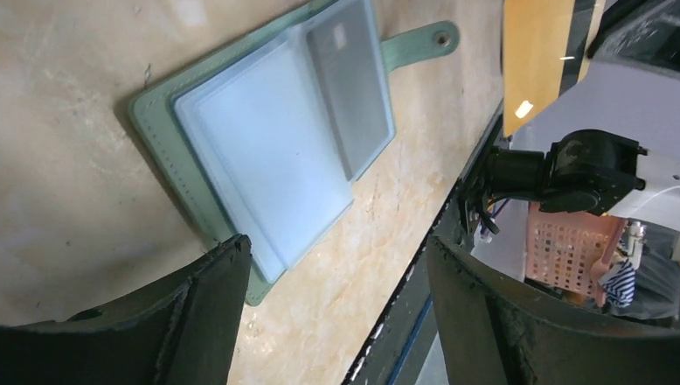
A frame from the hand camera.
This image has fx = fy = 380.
pixel x=404, y=275 distance from lens: 33 cm
pixel x=531, y=155 distance from lens: 45 cm
pixel x=455, y=248 distance from lens: 13 cm
pixel x=475, y=232 distance from lens: 47 cm
pixel x=324, y=246 distance from lens: 22 cm
pixel x=523, y=239 distance from lens: 88 cm
pixel x=150, y=207 distance from lens: 13 cm
est. distance pixel x=404, y=275 to pixel x=475, y=232: 18 cm
